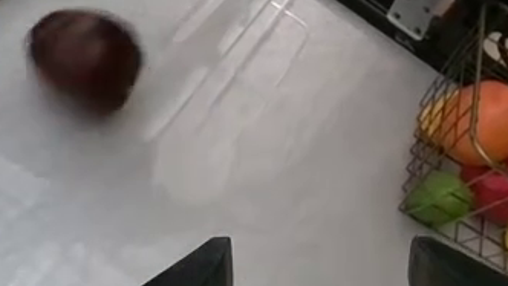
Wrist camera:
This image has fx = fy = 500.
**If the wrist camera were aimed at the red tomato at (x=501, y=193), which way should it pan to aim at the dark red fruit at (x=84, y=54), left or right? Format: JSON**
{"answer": "left"}

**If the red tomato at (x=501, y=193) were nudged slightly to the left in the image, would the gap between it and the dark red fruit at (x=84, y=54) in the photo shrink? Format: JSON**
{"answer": "yes"}

